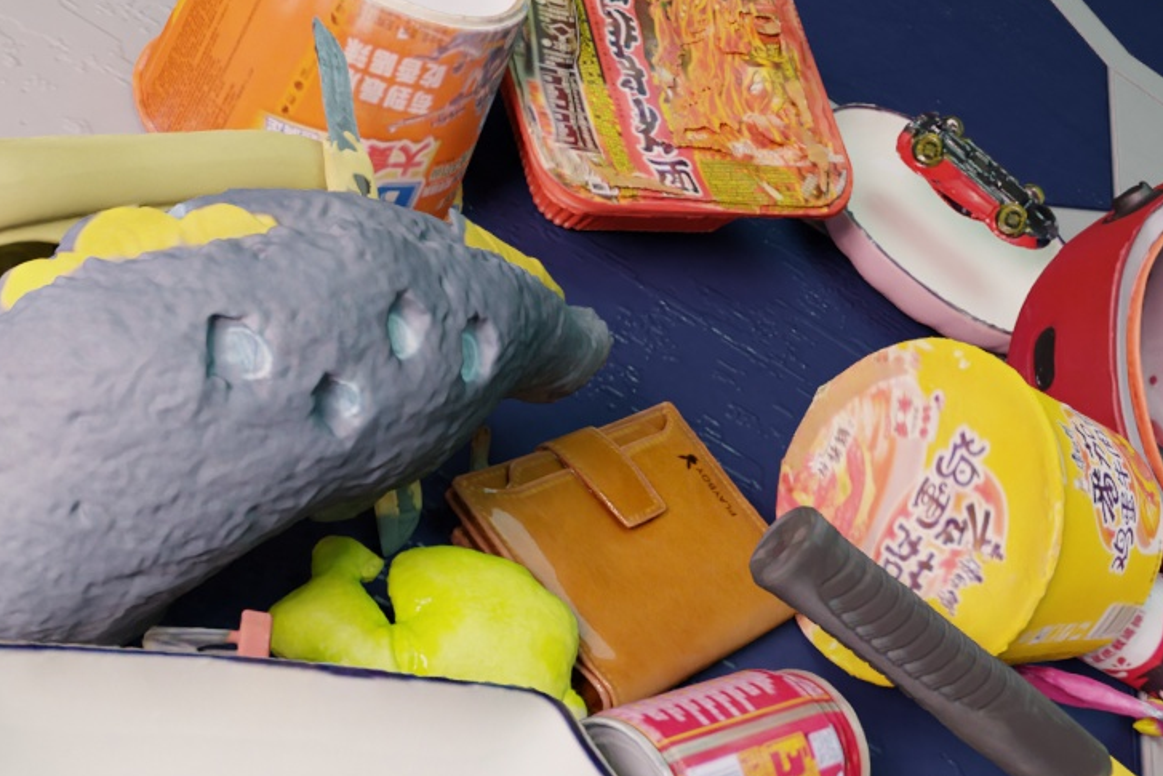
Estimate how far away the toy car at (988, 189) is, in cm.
83.6
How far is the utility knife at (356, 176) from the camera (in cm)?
52.4
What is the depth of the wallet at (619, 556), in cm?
56.9
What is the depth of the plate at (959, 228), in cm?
85.4
